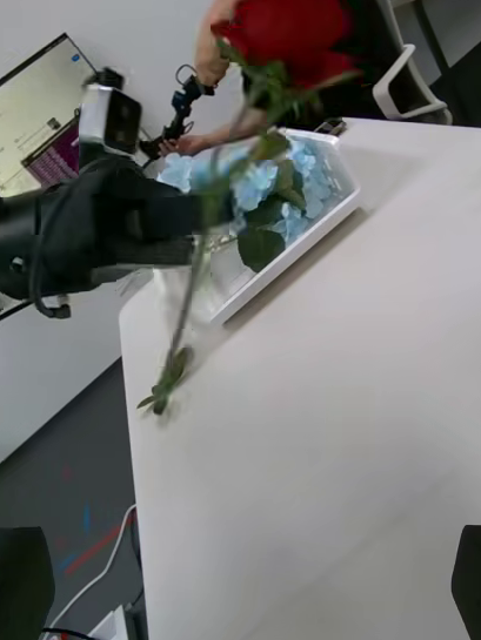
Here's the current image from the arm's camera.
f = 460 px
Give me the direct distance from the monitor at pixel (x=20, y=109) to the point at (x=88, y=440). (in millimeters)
1616 mm
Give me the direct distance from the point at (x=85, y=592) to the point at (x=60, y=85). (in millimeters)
2065 mm
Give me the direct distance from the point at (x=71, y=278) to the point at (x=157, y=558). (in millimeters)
357 mm
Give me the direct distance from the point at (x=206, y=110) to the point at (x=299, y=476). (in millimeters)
2226 mm
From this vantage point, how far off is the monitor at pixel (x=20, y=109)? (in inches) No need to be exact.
76 in
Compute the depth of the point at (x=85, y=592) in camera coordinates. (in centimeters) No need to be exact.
169 cm
